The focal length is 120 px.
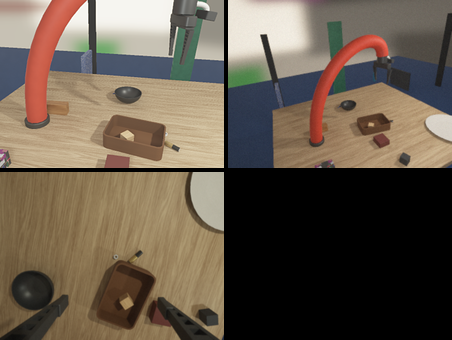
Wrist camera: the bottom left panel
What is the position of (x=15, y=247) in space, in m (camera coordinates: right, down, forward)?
(-0.313, -0.029, 0.392)

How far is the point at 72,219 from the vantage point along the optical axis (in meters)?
0.378

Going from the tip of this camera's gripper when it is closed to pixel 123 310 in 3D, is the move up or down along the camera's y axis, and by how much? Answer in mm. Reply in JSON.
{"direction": "down", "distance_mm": 143}

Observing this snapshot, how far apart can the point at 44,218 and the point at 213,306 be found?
634 millimetres

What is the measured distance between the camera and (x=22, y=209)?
0.375 meters

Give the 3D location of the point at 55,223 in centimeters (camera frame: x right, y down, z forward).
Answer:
(-18.0, -10.4, 38.0)

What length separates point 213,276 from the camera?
1.310 ft

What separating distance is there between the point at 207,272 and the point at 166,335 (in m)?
0.265

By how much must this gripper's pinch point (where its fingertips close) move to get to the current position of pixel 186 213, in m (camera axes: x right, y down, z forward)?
(0.230, -0.177, 0.251)

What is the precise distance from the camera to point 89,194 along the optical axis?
36.7 cm

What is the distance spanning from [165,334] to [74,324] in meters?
0.326

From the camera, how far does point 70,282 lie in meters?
0.406

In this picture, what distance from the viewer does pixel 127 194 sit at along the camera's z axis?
366 mm

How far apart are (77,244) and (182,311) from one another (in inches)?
16.75

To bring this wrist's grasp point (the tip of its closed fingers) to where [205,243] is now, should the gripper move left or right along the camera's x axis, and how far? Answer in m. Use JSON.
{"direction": "right", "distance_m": 0.299}

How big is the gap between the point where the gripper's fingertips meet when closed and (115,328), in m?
0.376

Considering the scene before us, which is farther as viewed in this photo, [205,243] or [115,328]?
[115,328]

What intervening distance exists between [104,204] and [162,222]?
19.1 centimetres

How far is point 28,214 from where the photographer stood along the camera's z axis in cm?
37.7

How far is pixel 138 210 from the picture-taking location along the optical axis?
14.65 inches

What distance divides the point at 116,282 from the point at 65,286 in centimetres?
17.6

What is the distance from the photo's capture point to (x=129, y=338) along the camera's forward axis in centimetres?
43.4

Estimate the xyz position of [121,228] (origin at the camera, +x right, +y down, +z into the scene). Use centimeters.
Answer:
(3.0, -8.6, 38.0)

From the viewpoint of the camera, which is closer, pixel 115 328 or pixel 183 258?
pixel 183 258
